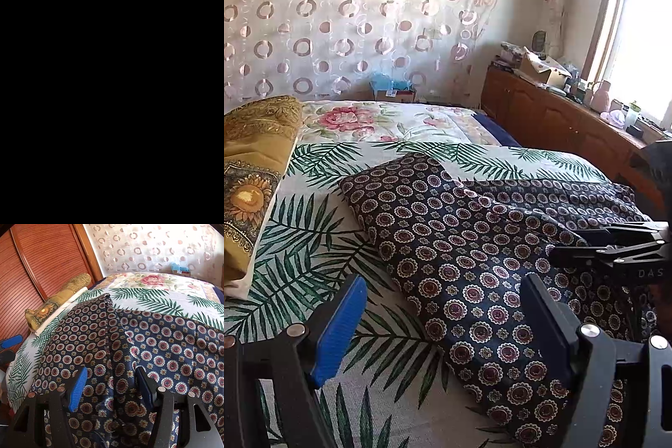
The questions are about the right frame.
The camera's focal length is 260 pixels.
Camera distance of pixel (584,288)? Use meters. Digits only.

0.200

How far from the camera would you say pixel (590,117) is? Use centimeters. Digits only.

118.0

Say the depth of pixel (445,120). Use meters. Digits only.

1.175

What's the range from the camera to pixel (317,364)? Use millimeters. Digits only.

61

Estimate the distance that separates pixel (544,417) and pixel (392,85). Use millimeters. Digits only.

1888

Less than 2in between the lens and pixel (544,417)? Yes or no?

no

